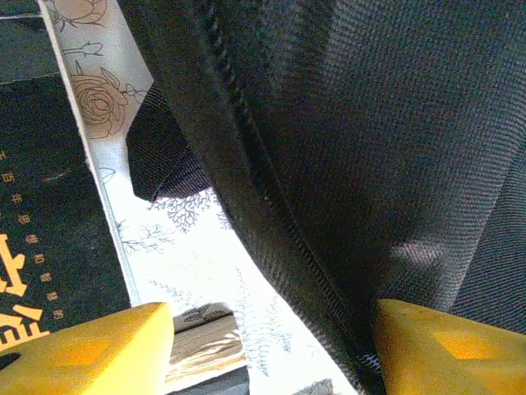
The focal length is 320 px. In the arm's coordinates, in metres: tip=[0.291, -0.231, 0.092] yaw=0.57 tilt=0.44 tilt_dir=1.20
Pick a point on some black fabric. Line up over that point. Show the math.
Black fabric: pixel (165, 169)
Where the gripper would land: (217, 238)
Error right in the image: about -0.024 m
Error up in the image: about 0.039 m
Image right, in the arm's axes = (cos(yaw), sin(yaw)) = (cos(0.57), sin(0.57)) = (0.842, 0.540)
Image up, in the arm's axes = (-sin(yaw), cos(yaw)) = (-0.540, 0.842)
Move = error right * image right + error up * image up = -0.024 * (0.842, 0.540) + 0.039 * (-0.540, 0.842) = (-0.041, 0.020) m
New position = tip + move = (0.291, -0.231) + (-0.041, 0.020) = (0.250, -0.211) m
Distance to move = sqrt((-0.041)^2 + 0.020^2) = 0.046 m
Lined up already (within 0.02 m)? 0.046 >= 0.02, so no
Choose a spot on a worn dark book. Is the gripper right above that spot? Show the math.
Worn dark book: pixel (61, 275)
Where the gripper would land: (217, 238)
Error right in the image: about -0.067 m
Error up in the image: about -0.001 m
Image right, in the arm's axes = (cos(yaw), sin(yaw)) = (cos(0.57), sin(0.57)) = (0.842, 0.540)
Image up, in the arm's axes = (-sin(yaw), cos(yaw)) = (-0.540, 0.842)
Move = error right * image right + error up * image up = -0.067 * (0.842, 0.540) + (-0.001) * (-0.540, 0.842) = (-0.056, -0.037) m
New position = tip + move = (0.291, -0.231) + (-0.056, -0.037) = (0.235, -0.268) m
Distance to move = sqrt((-0.056)^2 + (-0.037)^2) = 0.067 m
Lined up (within 0.02 m)? 0.067 >= 0.02, so no
